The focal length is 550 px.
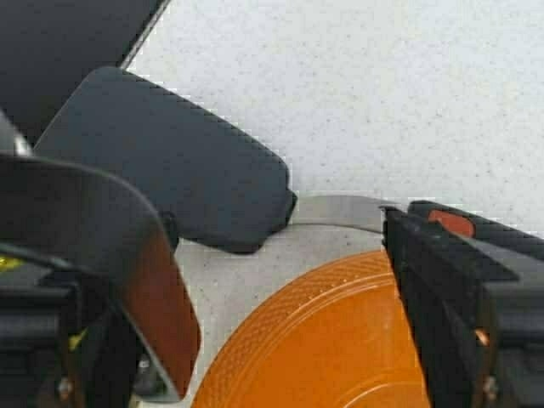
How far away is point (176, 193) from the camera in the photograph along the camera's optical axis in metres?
0.24

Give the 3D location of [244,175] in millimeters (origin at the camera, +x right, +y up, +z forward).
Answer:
(-25, 7, 254)

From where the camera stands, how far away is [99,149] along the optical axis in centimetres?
24.7

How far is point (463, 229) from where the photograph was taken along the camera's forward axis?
231mm

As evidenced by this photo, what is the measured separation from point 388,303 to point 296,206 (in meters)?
0.07

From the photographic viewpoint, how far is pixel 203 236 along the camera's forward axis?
9.41 inches

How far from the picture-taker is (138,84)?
271mm

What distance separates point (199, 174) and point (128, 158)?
0.03 m

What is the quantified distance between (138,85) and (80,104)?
0.096 feet

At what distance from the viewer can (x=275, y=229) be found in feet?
0.83

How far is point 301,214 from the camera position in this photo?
0.26 meters

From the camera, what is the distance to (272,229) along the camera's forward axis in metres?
0.25

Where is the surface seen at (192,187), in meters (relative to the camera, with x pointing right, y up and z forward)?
(-0.047, 0.001, 0.245)

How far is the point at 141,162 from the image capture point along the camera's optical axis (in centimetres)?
24.6

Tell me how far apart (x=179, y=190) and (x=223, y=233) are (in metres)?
0.03

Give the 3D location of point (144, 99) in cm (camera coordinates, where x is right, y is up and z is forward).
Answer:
(-7.4, 4.4, 26.4)

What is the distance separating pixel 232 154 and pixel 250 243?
4.4 centimetres
